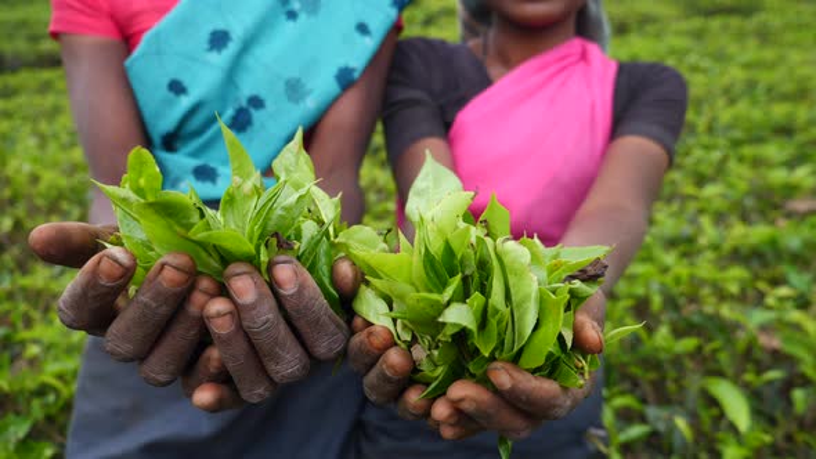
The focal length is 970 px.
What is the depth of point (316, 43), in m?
0.977
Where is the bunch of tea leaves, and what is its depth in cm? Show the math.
Pixel: (233, 220)
Edge pixels: (114, 206), (338, 223)
Apparent size = √((338 - 114)² + (223 - 206)²) = 225 px
Real size ≈ 17.0 cm
Distance = focal length × real size / apparent size = 970 × 17.0 / 225 = 73.3 cm
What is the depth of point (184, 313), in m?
0.726
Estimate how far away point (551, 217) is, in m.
1.035
